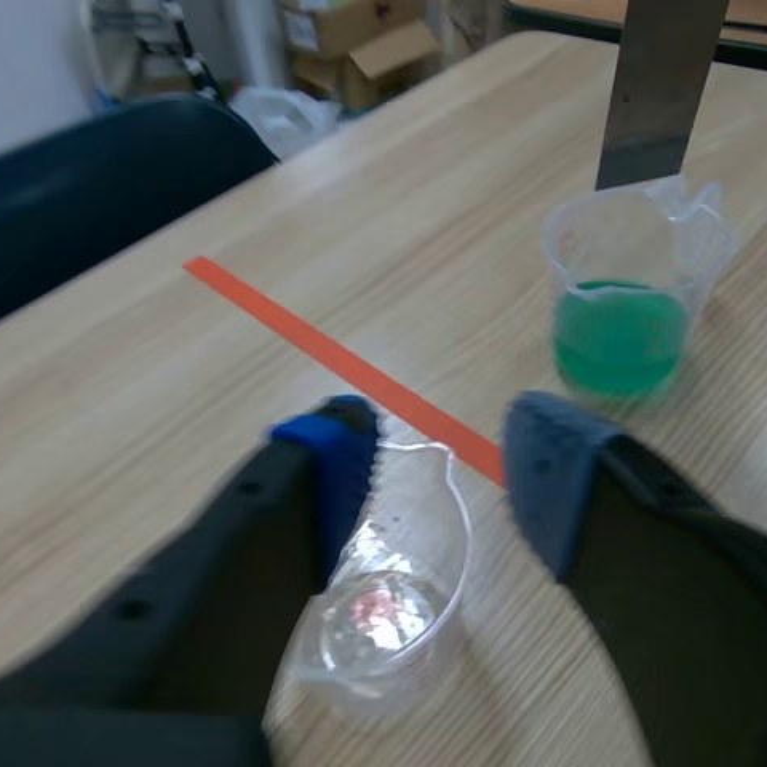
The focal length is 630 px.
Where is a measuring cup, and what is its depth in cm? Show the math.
Pixel: (639, 251)
Endpoints: (634, 185), (656, 390)
Size in the image = sqrt((656 - 634)**2 + (390 - 185)**2) = 206 px
Actual size ~ 11.5 cm
Depth = focal length * actual size / size in the image = 630 * 11.5 / 206 = 35.2 cm
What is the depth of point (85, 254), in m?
0.553
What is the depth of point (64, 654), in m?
0.069
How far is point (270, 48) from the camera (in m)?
2.411
